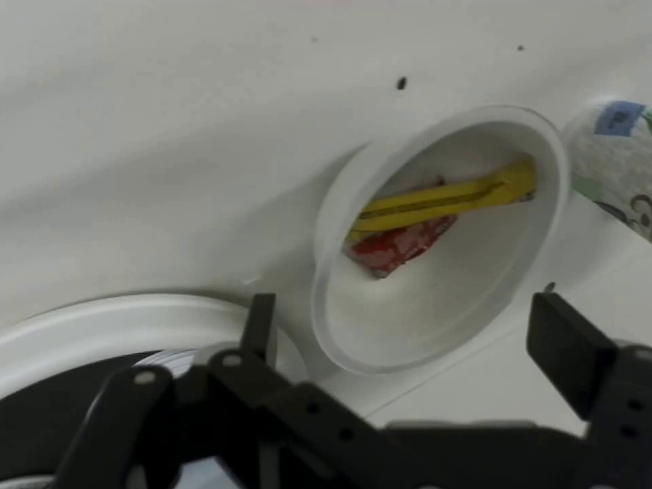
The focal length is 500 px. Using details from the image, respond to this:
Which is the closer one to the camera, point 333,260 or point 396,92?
point 333,260

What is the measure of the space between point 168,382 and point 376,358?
0.17m

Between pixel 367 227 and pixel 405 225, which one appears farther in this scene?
pixel 405 225

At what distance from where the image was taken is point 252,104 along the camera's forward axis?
0.21m

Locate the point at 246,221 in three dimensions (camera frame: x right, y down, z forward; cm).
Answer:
(-3.8, -1.1, 23.6)

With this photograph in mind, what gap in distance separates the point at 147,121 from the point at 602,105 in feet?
0.84

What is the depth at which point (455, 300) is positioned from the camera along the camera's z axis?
28.4cm

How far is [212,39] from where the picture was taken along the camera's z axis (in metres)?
0.19

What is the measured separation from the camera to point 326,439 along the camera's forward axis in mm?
83

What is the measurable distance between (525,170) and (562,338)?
0.378ft

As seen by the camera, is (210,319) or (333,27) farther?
(210,319)

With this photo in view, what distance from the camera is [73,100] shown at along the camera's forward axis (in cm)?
17.7

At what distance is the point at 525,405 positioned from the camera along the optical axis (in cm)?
47.9

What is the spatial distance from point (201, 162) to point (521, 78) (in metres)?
0.17

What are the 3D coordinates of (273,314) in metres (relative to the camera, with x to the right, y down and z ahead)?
(-0.016, 0.021, 0.146)

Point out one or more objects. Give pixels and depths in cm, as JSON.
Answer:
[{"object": "yellow packet", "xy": [453, 197], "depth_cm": 23.9}, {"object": "white bowl", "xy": [432, 305], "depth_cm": 28.6}, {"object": "red sachet", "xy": [395, 250], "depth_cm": 26.2}]

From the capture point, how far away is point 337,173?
0.24m

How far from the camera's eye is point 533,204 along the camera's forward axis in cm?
25.2
